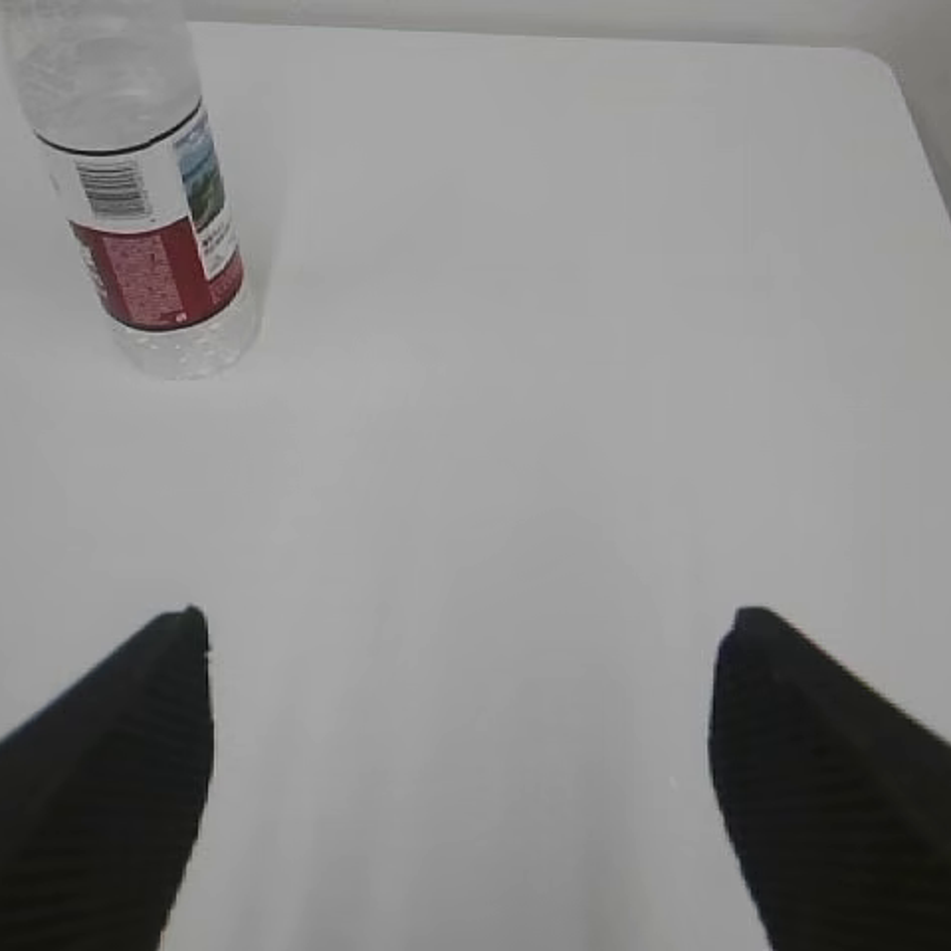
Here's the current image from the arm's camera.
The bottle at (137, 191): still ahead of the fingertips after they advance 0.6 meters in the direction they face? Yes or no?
no
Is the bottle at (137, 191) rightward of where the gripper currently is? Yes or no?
no
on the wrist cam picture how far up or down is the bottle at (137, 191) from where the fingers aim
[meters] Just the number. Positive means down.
-0.008
